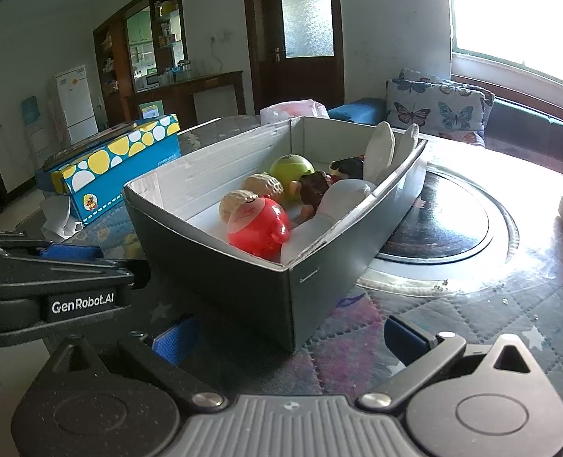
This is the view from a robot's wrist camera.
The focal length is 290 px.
Prompt: Estimate how far the spot at pixel (x=121, y=442) lies from the box at (x=222, y=285) in the physical scene. Roughly is fine.
Response: approx. 13 cm

